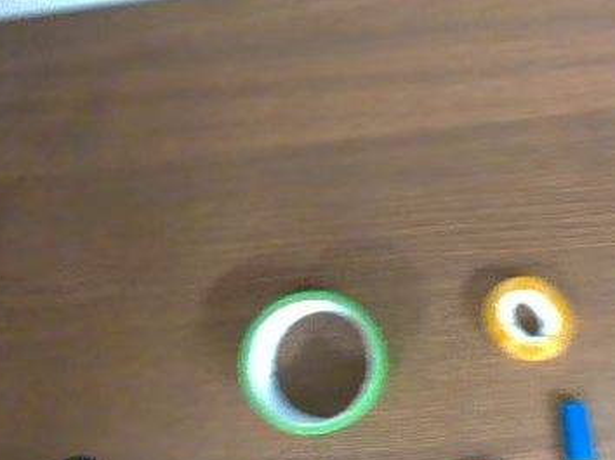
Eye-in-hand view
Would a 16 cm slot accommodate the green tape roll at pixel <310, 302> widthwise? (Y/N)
Y

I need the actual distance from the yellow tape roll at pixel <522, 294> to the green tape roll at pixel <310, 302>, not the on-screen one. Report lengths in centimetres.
14.3 cm

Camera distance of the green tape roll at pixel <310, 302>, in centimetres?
36.4 cm

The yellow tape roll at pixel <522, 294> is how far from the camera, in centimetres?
38.4 cm

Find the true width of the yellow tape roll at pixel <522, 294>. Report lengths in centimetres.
6.1 cm

